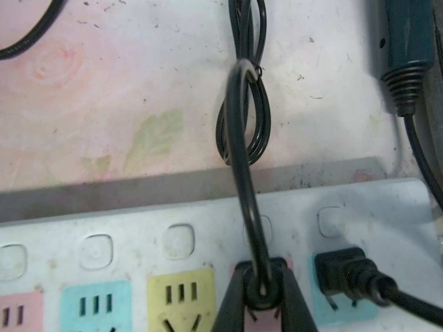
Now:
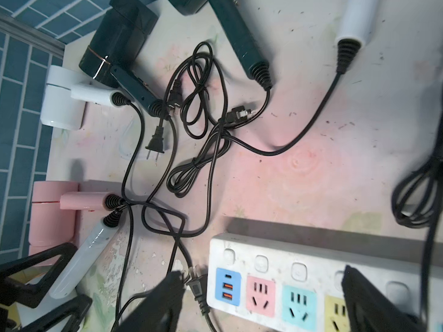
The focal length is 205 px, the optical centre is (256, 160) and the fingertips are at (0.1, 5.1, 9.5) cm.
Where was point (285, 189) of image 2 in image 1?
[27, 117]
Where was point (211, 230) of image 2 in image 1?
out of view
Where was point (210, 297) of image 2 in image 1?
out of view
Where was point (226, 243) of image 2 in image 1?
out of view
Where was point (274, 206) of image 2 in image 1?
[12, 152]
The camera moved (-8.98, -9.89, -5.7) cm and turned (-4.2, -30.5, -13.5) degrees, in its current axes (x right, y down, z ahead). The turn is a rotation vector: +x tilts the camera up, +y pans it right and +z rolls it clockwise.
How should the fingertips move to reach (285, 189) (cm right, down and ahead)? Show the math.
Same point in image 1: (27, 117)
Lens distortion: small
Corrected for the turn = (27, 117) rotated by (4.2, 30.5, 13.5) degrees = (200, 89)
Parallax in y = 89 - 189 = -100 px
Pixels from centre = 89 - 160 = -71 px
Depth = (focal length × move down - pixels from centre × move ahead) / parallax = (205 × (-9.89) - (-71) × (-5.7)) / (-100) = (-2027.45 - 404.7) / (-100) = -2432.15 / (-100) = 24.3 cm
Right of the camera ≈ 3.4 cm
Down from the camera ≈ 3.1 cm
From the fingertips = (right, down, depth) - fingertips = (3.4, 3.1, 24.3) - (0.1, 5.1, 9.5) = (3.3, -2.0, 14.8) cm
Would closing now pinch that exact spot? no
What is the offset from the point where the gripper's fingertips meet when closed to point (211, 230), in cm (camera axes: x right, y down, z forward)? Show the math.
Same point in image 1: out of view, so can't triangulate
Depth ≈ 29.3 cm
Right of the camera ≈ -6.5 cm
Down from the camera ≈ 9.3 cm
From the fingertips = (right, down, depth) - fingertips = (-6.5, 9.3, 29.3) - (0.1, 5.1, 9.5) = (-6.6, 4.2, 19.8) cm
Would closing now pinch that exact spot? no
